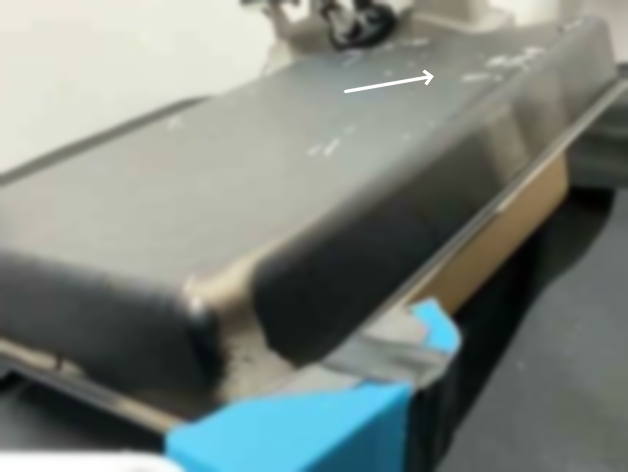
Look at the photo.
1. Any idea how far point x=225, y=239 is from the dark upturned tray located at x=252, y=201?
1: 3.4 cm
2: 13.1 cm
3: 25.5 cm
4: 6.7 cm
1
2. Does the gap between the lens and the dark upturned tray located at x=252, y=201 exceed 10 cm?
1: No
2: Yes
2
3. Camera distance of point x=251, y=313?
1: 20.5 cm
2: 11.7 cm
1
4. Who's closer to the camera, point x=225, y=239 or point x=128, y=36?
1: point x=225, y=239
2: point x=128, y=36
1
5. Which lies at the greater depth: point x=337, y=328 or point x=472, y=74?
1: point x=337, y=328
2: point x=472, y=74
2
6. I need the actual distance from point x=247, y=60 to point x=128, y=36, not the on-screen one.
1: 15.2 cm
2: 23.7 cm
2
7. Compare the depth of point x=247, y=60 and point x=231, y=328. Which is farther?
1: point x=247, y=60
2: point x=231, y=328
1
